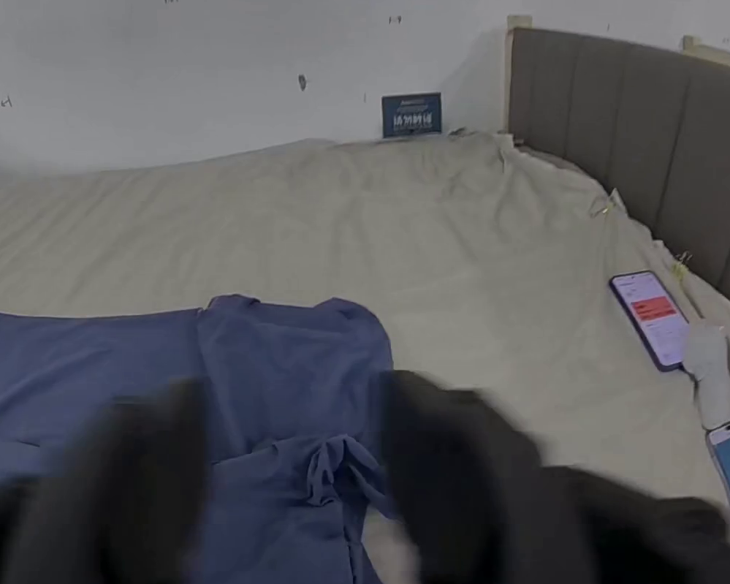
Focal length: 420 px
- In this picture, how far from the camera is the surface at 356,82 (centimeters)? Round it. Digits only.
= 104
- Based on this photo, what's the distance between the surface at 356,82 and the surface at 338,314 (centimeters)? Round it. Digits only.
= 81
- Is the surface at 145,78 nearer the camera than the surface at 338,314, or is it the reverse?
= surface at 338,314
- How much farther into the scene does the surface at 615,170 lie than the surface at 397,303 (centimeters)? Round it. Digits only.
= 12
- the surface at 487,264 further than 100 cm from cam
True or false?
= False.
